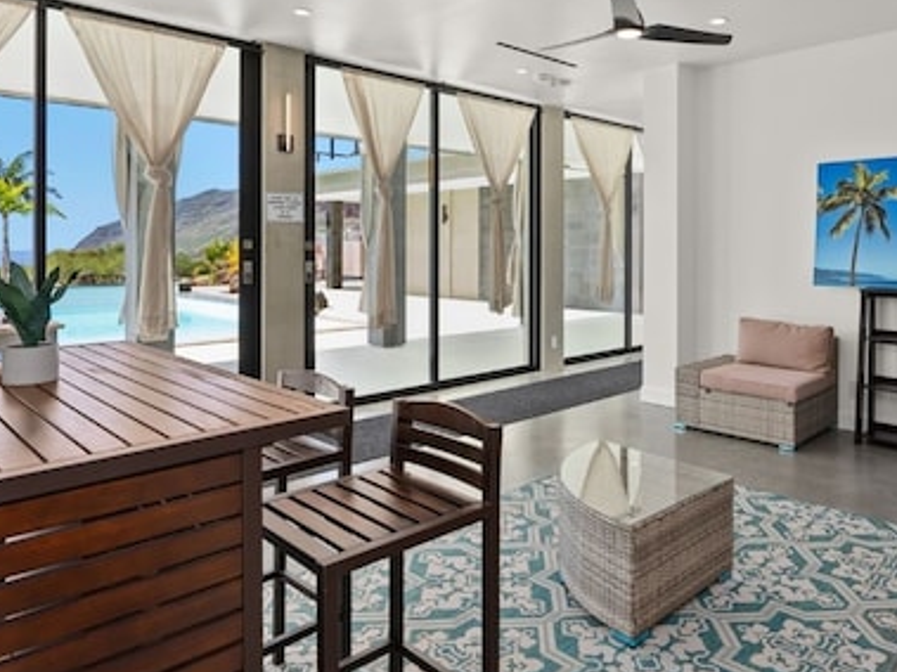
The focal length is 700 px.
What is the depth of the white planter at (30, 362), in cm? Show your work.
Edge pixels: (1, 364), (59, 364)
True size ≈ 16.4 cm
Apparent size = 59 - 1 = 58 px
Depth = focal length × true size / apparent size = 700 × 16.4 / 58 = 197.9 cm
